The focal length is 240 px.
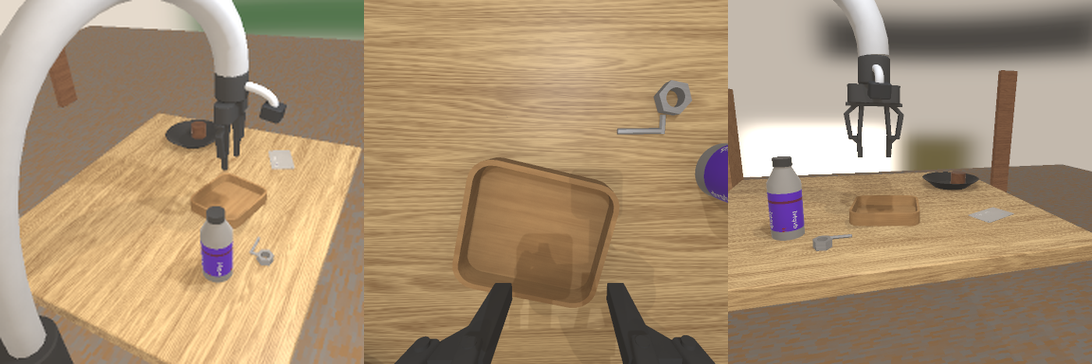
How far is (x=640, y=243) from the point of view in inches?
9.16

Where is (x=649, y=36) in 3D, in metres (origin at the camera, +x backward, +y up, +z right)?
(-0.198, 0.127, 0.091)

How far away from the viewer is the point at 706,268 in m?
0.232

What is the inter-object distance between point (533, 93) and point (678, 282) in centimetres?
24.0

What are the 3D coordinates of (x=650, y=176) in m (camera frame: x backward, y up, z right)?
(-0.220, 0.005, 0.102)

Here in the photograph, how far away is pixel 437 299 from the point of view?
26.0 centimetres

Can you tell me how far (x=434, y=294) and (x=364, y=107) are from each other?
191 millimetres

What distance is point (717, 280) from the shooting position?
23.4cm

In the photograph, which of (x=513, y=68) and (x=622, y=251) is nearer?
(x=513, y=68)

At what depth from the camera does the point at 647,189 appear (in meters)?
0.222

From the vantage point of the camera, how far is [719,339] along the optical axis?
246 millimetres

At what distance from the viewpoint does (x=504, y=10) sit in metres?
0.205

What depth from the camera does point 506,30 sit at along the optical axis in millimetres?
207

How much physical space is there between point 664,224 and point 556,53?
7.52 inches

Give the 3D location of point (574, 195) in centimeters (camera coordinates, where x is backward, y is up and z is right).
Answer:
(-22.6, -1.3, 2.9)

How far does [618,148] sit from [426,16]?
19.9cm

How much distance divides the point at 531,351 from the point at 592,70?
0.974ft

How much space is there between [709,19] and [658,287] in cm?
25.9

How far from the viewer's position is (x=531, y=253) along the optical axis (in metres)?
0.240
